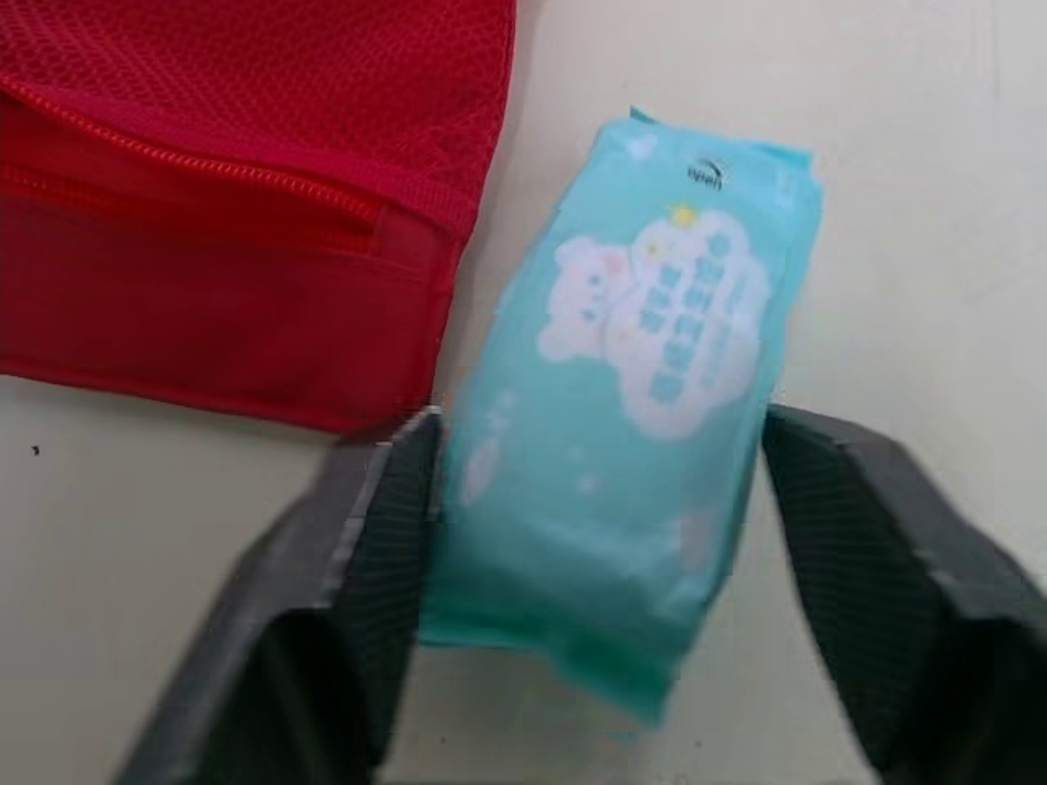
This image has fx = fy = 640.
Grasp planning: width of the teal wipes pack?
4.3cm.
